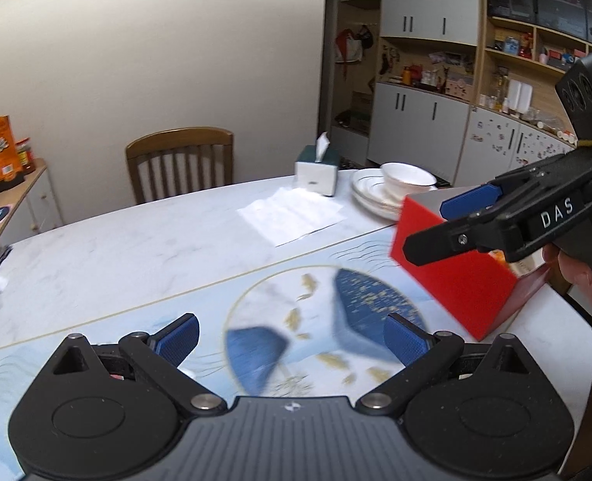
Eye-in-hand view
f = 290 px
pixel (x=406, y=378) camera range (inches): 3
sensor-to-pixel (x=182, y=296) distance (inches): 14
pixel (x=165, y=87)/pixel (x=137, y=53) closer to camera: pixel (x=137, y=53)
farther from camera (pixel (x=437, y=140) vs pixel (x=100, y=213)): pixel (x=437, y=140)
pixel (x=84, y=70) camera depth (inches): 29
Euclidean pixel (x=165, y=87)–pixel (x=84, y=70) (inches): 14
